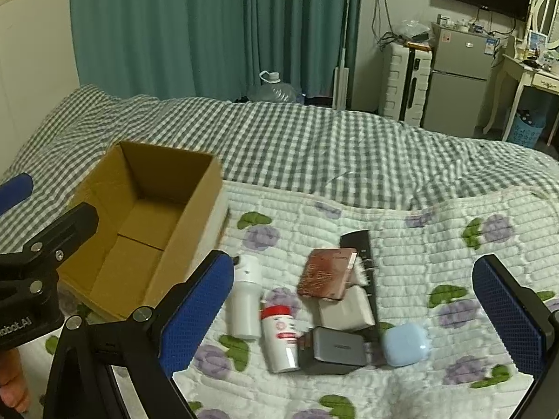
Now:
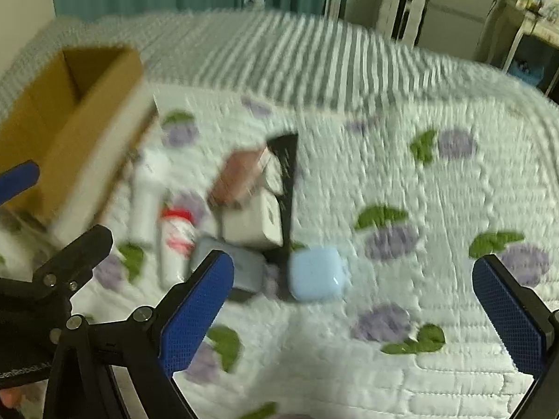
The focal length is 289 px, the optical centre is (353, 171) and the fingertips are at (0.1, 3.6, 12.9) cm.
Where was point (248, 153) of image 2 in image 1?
[329, 252]
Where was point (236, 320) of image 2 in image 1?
[342, 388]
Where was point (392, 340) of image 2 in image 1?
[475, 380]
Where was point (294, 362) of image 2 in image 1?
[408, 409]
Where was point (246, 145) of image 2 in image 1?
[324, 244]
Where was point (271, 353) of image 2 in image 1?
[380, 407]
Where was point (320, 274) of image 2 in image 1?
[410, 344]
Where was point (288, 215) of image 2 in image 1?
[373, 302]
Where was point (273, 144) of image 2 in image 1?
[347, 242]
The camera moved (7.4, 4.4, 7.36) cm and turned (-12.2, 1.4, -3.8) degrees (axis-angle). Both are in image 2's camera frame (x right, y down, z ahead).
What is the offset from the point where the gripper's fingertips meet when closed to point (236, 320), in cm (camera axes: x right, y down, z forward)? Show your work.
Same point in image 1: (342, 388)
Lens distortion: too large to triangulate
Depth by eye ~ 21.3 cm
Right of the camera ~ -10.3 cm
Down from the camera ~ 13.0 cm
Offset = (right, down, depth) - fingertips = (-10.3, 13.0, 21.3) - (0.1, 3.6, 12.9) = (-10.4, 9.4, 8.4) cm
Would the fingertips close on that exact spot? no
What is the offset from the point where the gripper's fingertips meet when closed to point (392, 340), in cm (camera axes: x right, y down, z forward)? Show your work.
Same point in image 1: (475, 380)
Lens distortion: too large to triangulate
Depth by eye ~ 17.5 cm
Right of the camera ~ 2.7 cm
Down from the camera ~ 11.8 cm
Offset = (right, down, depth) - fingertips = (2.7, 11.8, 17.5) - (0.1, 3.6, 12.9) = (2.6, 8.2, 4.6) cm
Would the fingertips close on that exact spot? no
